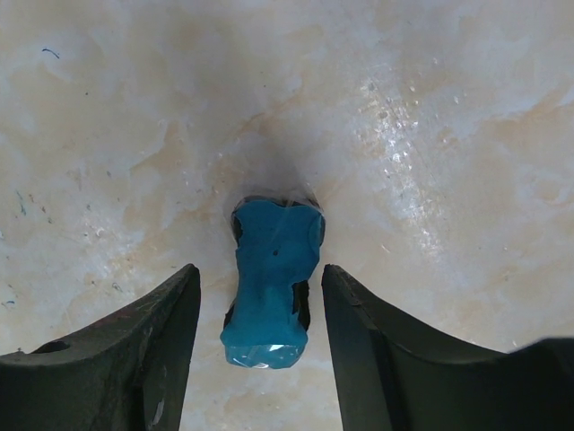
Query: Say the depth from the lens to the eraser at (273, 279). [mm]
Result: Roughly 153 mm from the viewpoint.
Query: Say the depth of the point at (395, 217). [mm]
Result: Roughly 168 mm from the viewpoint.
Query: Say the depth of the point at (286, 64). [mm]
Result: Roughly 148 mm from the viewpoint.
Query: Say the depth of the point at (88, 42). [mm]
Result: Roughly 145 mm from the viewpoint.
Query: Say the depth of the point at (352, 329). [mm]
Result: Roughly 98 mm from the viewpoint.
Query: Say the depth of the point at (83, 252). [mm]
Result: Roughly 172 mm from the viewpoint.
